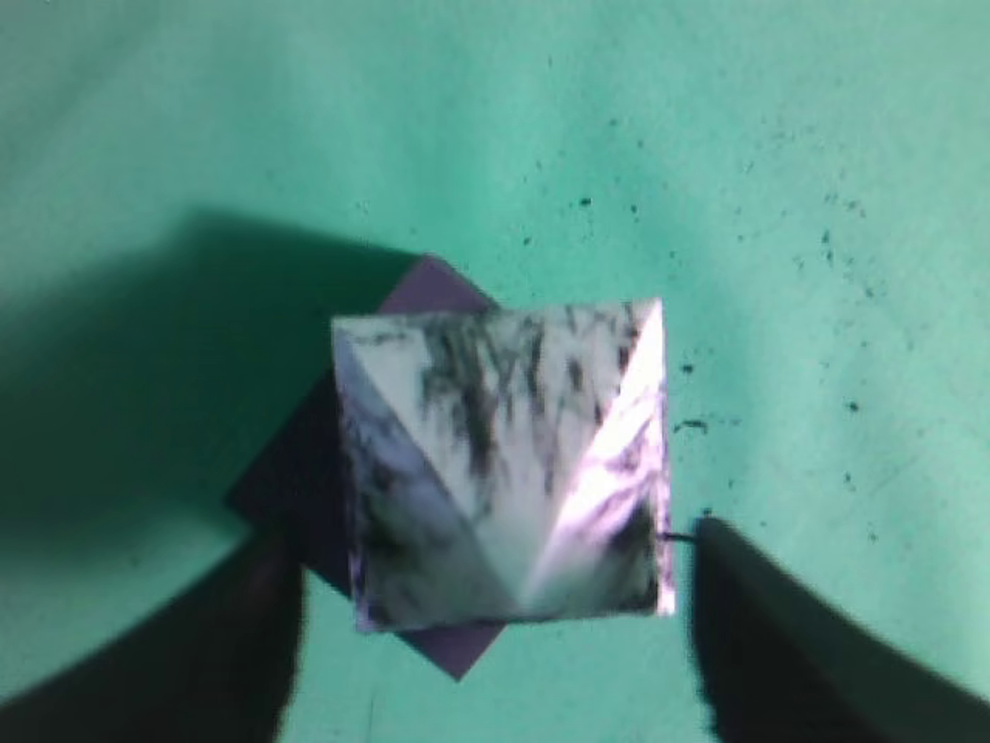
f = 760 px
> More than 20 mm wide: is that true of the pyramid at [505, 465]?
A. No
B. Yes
B
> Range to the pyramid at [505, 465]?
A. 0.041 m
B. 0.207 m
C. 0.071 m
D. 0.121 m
D
